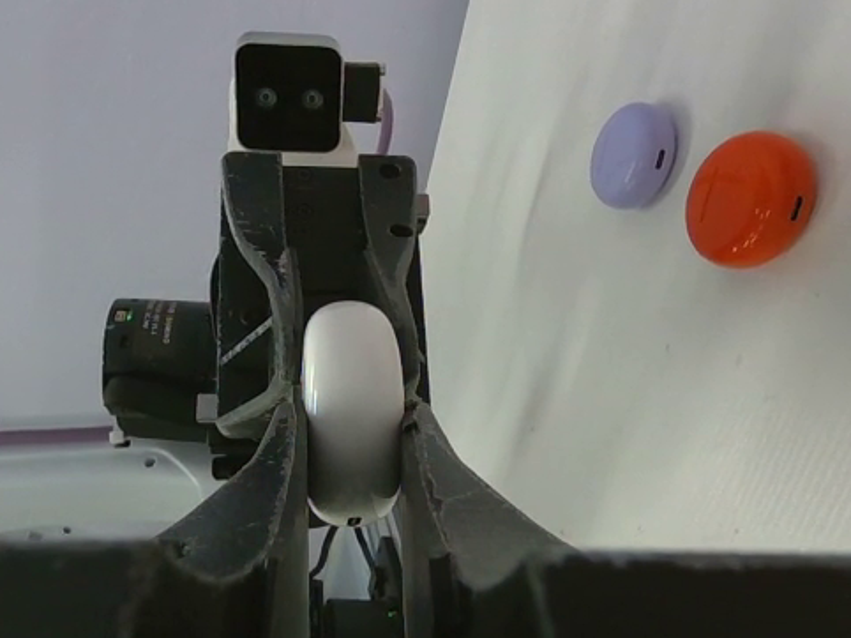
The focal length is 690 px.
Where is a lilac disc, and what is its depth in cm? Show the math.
Location: (636, 149)
Edges: (633, 103), (633, 207)
Apparent size = 207 - 103 = 104 px
Physical size ≈ 4.8 cm
Depth = focal length * physical size / apparent size = 690 * 4.8 / 104 = 31.8 cm
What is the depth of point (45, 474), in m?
0.36
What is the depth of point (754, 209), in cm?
23.4
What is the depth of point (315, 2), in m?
0.67
